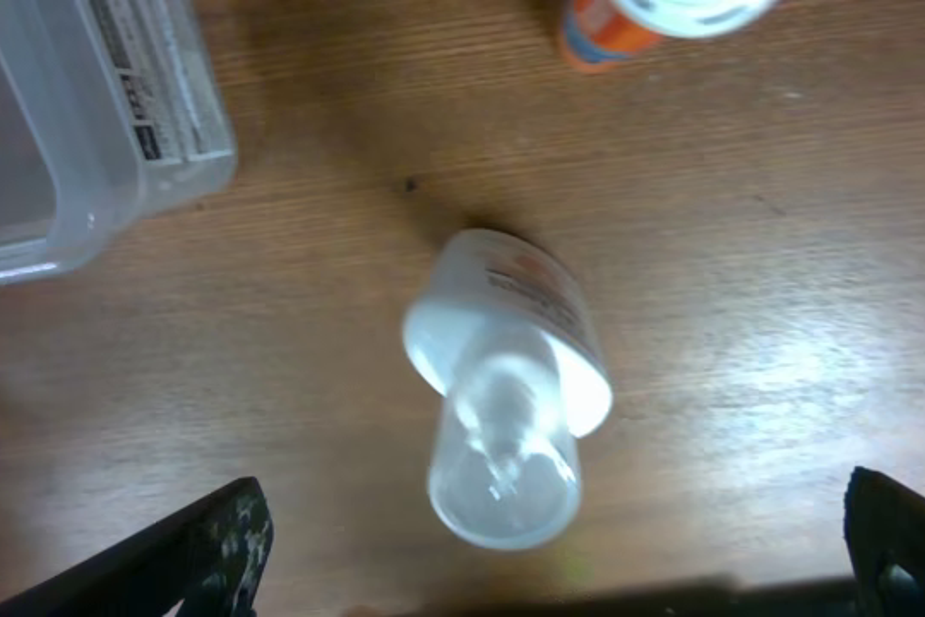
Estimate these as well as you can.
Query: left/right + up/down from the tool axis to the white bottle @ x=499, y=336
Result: 9 millimetres left, 8 millimetres up
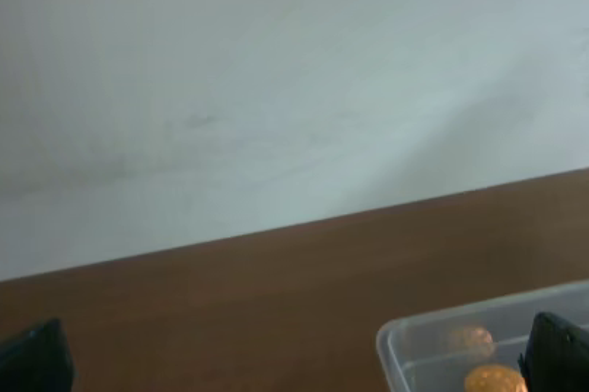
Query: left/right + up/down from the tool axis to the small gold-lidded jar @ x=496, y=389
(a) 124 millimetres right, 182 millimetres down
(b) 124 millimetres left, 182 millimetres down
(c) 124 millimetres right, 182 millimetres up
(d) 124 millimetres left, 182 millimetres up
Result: (a)
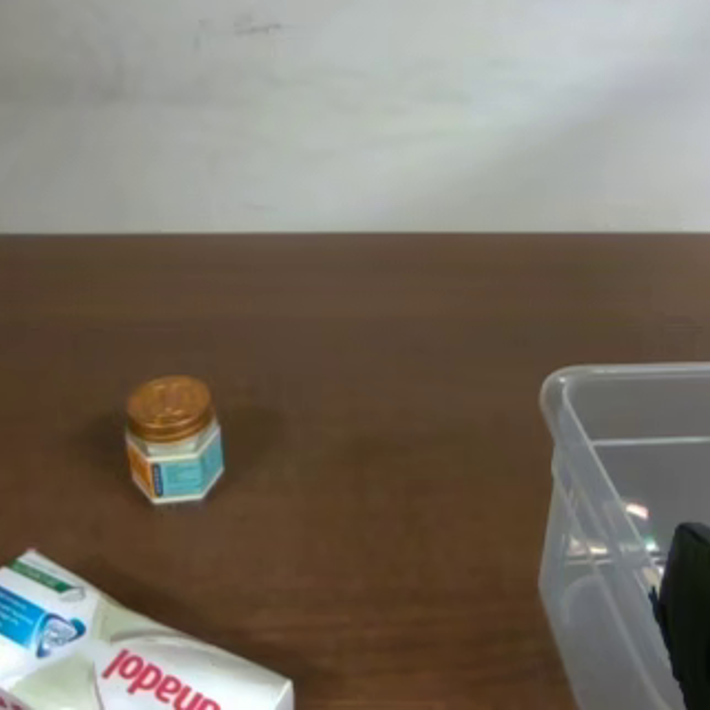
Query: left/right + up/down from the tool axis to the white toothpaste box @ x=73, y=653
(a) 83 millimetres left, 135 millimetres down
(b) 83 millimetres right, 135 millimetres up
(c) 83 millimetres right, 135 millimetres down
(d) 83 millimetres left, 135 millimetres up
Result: (a)
